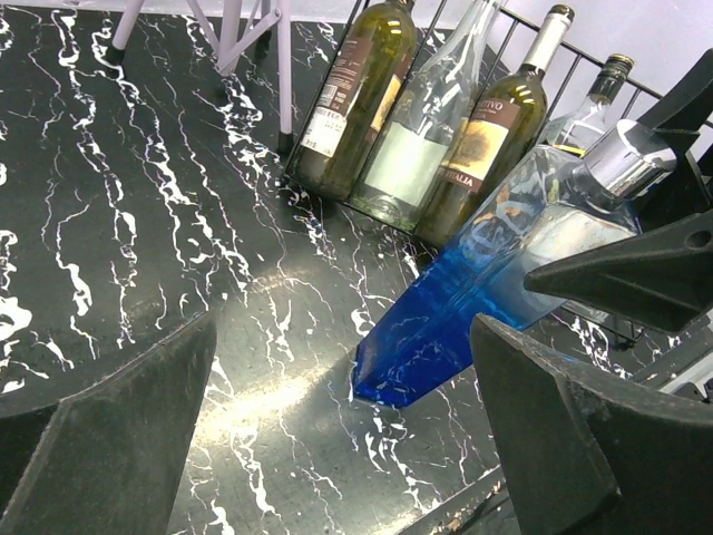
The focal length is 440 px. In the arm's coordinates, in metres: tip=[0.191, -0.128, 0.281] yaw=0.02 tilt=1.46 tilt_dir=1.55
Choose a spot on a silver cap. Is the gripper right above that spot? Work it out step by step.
Silver cap: pixel (630, 158)
Spot straight below the gripper: (233, 458)
Error right in the picture ≈ 0.122 m
Error up in the picture ≈ 0.083 m
Picture right, in the arm's axes = (cos(yaw), sin(yaw)) = (cos(0.02), sin(0.02)) = (1.000, 0.020)
Picture up, in the arm's axes = (-sin(yaw), cos(yaw)) = (-0.020, 1.000)
Move = error right × picture right + error up × picture up = 0.122 × (1.000, 0.020) + 0.083 × (-0.020, 1.000) = (0.120, 0.085) m
Target = tip + move = (0.191, -0.128) + (0.120, 0.085) = (0.311, -0.043) m
Length of the move = √(0.120² + 0.085²) = 0.147 m
Lined up (within 0.02 m)? 0.147 ≥ 0.02, so no
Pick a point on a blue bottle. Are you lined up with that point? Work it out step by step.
Blue bottle: pixel (563, 205)
Spot straight below the gripper: (233, 458)
Error right in the picture ≈ 0.110 m
Error up in the picture ≈ 0.077 m
Picture right, in the arm's axes = (cos(yaw), sin(yaw)) = (cos(0.02), sin(0.02)) = (1.000, 0.020)
Picture up, in the arm's axes = (-sin(yaw), cos(yaw)) = (-0.020, 1.000)
Move = error right × picture right + error up × picture up = 0.110 × (1.000, 0.020) + 0.077 × (-0.020, 1.000) = (0.108, 0.079) m
Target = tip + move = (0.191, -0.128) + (0.108, 0.079) = (0.299, -0.049) m
Length of the move = √(0.108² + 0.079²) = 0.134 m
Lined up (within 0.02 m)? 0.134 ≥ 0.02, so no
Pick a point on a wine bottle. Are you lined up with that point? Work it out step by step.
Wine bottle: pixel (368, 73)
Spot straight below the gripper: (233, 458)
Error right in the picture ≈ 0.066 m
Error up in the picture ≈ 0.353 m
Picture right, in the arm's axes = (cos(yaw), sin(yaw)) = (cos(0.02), sin(0.02)) = (1.000, 0.020)
Picture up, in the arm's axes = (-sin(yaw), cos(yaw)) = (-0.020, 1.000)
Move = error right × picture right + error up × picture up = 0.066 × (1.000, 0.020) + 0.353 × (-0.020, 1.000) = (0.059, 0.354) m
Target = tip + move = (0.191, -0.128) + (0.059, 0.354) = (0.250, 0.226) m
Length of the move = √(0.059² + 0.354²) = 0.359 m
Lined up (within 0.02 m)? 0.359 ≥ 0.02, so no
